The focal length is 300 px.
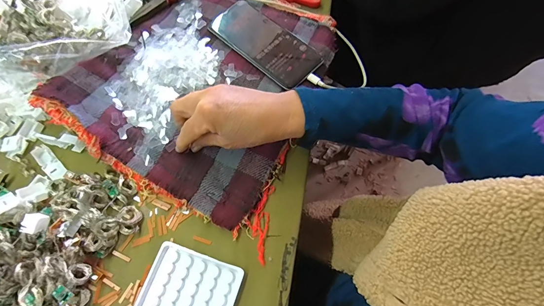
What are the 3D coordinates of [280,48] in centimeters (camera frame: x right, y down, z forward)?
(1.1, -14.3, 41.5)

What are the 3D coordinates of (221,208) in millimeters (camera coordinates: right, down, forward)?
(-55, 61, 324)

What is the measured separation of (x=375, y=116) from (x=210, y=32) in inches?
10.35

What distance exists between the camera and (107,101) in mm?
371

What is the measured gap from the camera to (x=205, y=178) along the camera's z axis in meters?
0.344

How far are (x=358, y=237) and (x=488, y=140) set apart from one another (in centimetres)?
19.6

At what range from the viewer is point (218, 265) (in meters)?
0.312

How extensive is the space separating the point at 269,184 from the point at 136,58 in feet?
0.810

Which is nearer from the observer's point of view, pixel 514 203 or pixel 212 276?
pixel 514 203

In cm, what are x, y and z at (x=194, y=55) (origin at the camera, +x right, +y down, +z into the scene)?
(-10.7, -13.3, 41.0)

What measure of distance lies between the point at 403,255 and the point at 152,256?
250 millimetres

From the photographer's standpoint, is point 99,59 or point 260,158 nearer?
point 260,158

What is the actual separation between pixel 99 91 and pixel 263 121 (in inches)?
8.91

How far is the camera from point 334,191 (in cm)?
115.8

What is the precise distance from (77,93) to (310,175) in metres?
0.926

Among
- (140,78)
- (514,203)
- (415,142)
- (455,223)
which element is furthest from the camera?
(140,78)

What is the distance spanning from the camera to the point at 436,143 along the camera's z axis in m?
0.344

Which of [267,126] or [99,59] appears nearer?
[267,126]

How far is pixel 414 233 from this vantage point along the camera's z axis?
250mm

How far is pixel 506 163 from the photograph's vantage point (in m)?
0.254

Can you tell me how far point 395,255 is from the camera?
0.855ft

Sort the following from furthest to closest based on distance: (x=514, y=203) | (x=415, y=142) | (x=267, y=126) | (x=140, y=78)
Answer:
(x=140, y=78)
(x=415, y=142)
(x=267, y=126)
(x=514, y=203)

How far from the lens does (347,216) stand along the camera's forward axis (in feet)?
1.477
